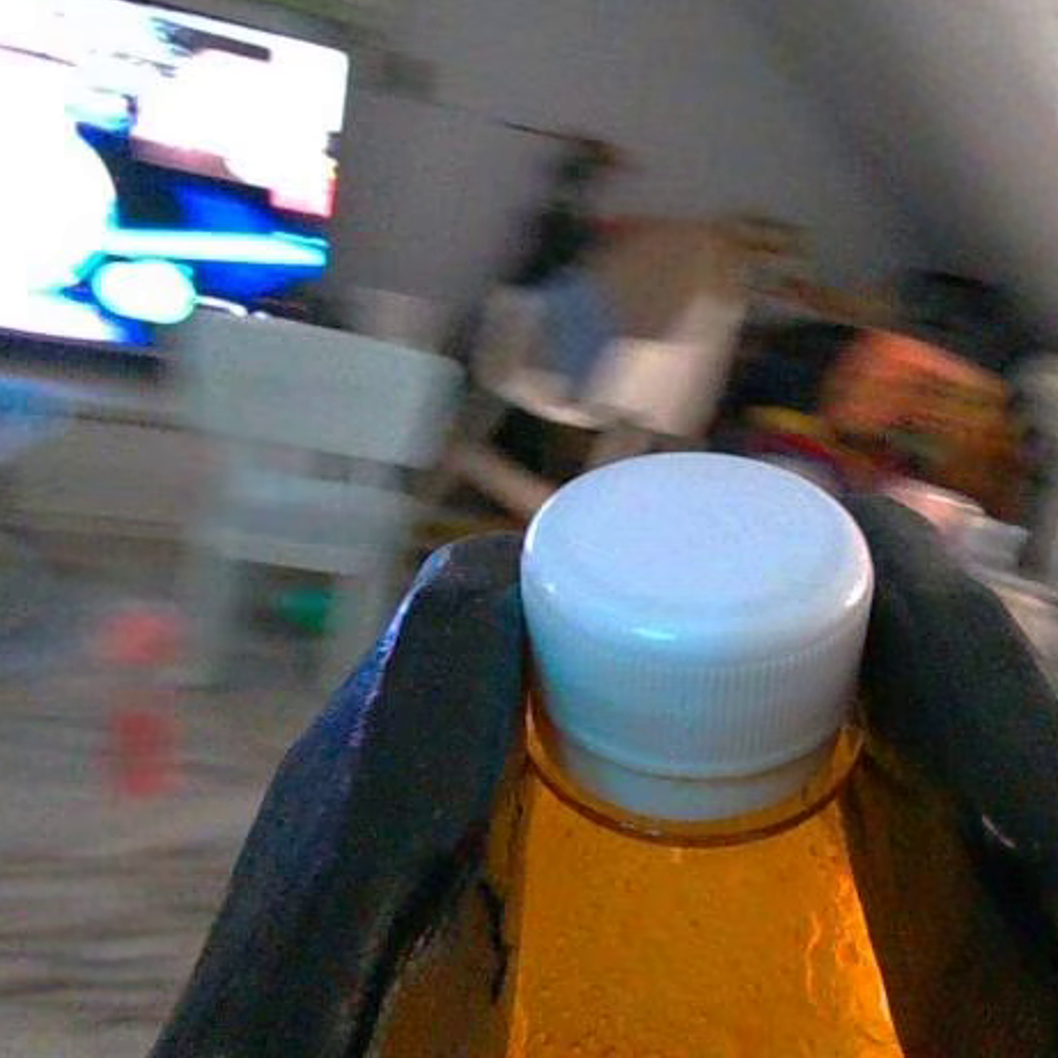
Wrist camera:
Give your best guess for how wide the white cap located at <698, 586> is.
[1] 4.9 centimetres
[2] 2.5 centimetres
2

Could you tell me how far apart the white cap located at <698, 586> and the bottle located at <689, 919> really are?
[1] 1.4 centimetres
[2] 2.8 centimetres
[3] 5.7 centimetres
2

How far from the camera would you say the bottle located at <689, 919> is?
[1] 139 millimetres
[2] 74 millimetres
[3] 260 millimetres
2

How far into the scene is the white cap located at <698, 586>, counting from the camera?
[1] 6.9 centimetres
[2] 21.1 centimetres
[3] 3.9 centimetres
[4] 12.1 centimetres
1

